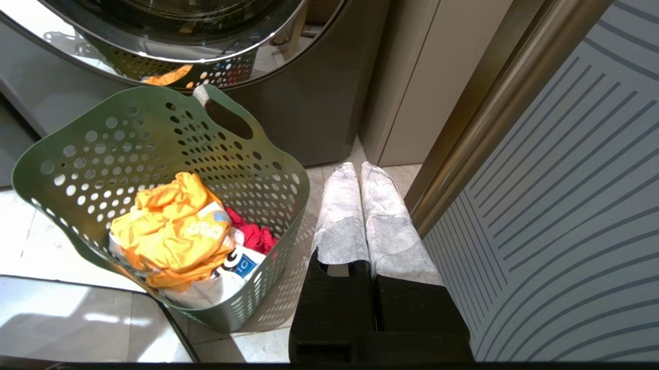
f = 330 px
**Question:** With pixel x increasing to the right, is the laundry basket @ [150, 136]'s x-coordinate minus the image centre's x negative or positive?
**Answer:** Negative

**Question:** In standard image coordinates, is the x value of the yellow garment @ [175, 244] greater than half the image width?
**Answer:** No

